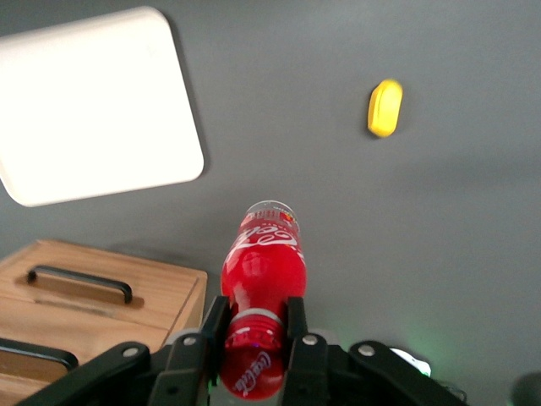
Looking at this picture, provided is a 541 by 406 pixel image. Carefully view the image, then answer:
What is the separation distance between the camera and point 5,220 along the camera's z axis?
62.7 cm

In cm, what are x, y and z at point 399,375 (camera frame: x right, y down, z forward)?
(3.4, 4.7, 8.9)

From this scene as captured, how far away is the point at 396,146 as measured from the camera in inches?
21.25

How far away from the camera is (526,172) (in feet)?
1.79

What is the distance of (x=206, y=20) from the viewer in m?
0.48

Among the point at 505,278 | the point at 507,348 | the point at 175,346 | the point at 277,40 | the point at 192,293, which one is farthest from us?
the point at 507,348

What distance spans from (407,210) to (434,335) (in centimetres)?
29.9

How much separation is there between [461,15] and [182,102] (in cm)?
44.0

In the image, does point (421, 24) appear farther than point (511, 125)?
No

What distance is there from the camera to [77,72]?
0.52 metres

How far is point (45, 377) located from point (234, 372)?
38.9 cm

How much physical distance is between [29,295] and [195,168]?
321 millimetres

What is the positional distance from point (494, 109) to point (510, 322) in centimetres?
44.0

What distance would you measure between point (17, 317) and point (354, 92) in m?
0.60

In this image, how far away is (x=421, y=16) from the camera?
470 mm

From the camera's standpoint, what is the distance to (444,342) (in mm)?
684

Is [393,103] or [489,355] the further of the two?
[489,355]

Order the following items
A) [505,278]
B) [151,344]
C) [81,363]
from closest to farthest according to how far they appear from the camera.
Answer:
1. [81,363]
2. [151,344]
3. [505,278]

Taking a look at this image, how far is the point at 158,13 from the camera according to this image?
482 millimetres

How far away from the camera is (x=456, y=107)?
1.684ft

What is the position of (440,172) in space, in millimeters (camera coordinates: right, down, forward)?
(284, -52, 553)

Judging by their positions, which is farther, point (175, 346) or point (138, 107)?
point (138, 107)

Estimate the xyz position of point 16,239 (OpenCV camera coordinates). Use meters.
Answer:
(-0.514, 0.073, 0.642)
